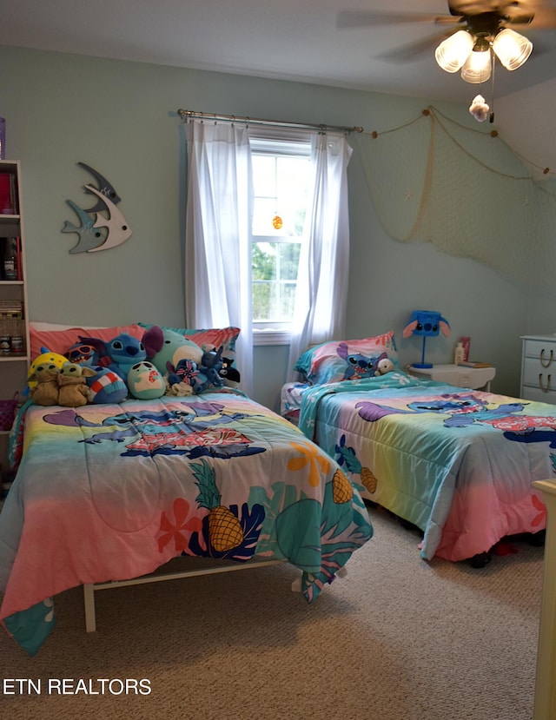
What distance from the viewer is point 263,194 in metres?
4.02

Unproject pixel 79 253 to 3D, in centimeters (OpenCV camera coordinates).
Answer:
(-119, -64, 355)

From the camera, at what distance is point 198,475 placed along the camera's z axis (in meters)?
1.97

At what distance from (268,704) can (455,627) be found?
74 cm

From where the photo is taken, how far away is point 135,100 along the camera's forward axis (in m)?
3.59

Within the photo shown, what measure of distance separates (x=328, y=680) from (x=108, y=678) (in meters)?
0.65

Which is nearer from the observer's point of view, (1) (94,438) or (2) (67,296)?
(1) (94,438)

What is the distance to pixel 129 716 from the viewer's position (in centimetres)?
160

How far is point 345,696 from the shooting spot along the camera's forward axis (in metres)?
1.68

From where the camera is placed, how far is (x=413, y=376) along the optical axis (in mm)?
4043

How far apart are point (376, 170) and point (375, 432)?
7.01ft

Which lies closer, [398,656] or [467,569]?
[398,656]

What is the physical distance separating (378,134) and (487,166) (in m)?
0.98

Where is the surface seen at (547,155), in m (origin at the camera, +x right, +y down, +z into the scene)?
(2.00, -1.52, 4.41)

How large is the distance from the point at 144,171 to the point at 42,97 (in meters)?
0.68

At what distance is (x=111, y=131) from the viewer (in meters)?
3.56

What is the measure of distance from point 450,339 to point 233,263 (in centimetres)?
190

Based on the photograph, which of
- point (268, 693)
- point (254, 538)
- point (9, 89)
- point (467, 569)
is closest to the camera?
point (268, 693)

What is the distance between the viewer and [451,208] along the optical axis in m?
4.50

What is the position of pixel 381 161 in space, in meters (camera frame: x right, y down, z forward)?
(0.74, -1.42, 4.25)

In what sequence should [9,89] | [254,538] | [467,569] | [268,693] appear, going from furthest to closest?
[9,89]
[467,569]
[254,538]
[268,693]

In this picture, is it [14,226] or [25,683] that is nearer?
[25,683]

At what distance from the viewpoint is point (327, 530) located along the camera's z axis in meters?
2.15
